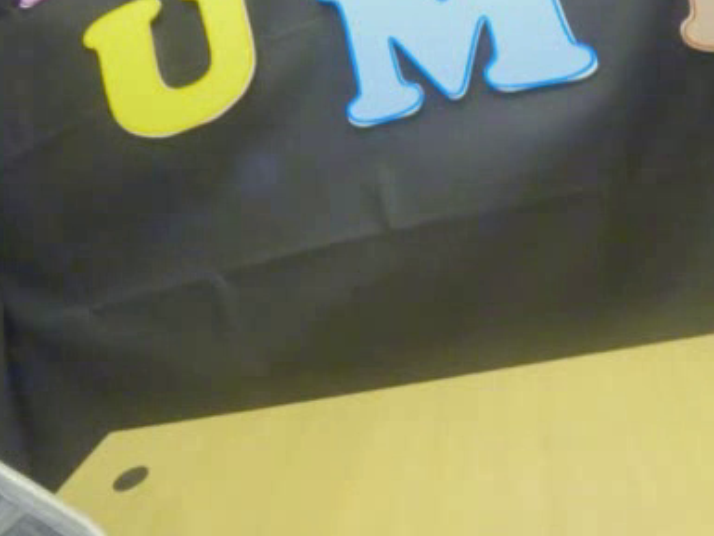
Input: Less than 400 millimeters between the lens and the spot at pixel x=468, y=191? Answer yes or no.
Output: No
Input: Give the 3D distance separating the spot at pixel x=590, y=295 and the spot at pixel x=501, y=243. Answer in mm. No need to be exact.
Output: 159
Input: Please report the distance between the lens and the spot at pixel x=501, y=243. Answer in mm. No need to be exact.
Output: 848
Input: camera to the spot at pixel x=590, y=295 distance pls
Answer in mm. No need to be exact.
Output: 822
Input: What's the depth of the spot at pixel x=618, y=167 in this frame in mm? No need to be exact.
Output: 778
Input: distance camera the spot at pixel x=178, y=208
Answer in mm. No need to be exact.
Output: 992
